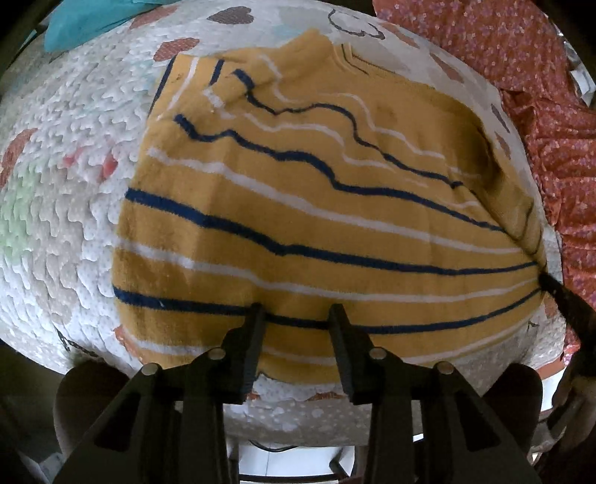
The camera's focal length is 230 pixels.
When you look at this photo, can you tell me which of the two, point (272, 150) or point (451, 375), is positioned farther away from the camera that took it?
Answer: point (272, 150)
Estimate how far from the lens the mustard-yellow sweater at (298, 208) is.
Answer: approximately 12.5 cm
